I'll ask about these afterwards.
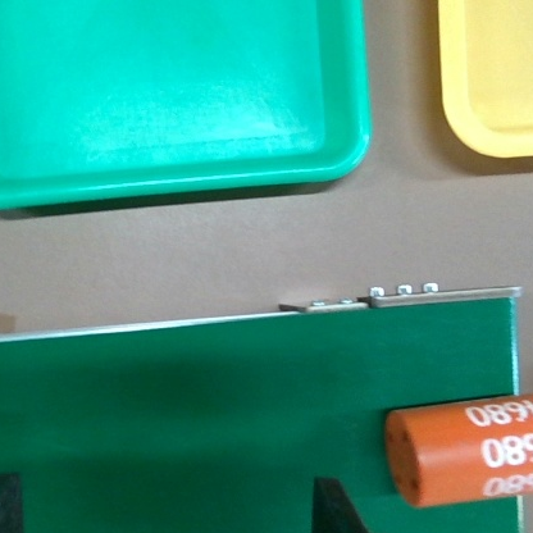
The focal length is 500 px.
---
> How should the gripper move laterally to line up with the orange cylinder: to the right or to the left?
right
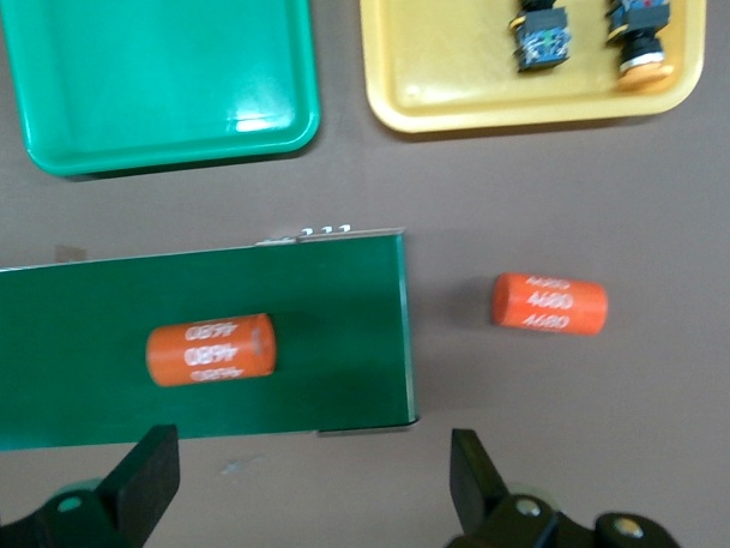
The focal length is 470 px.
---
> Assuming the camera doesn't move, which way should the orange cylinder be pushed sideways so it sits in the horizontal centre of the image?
right
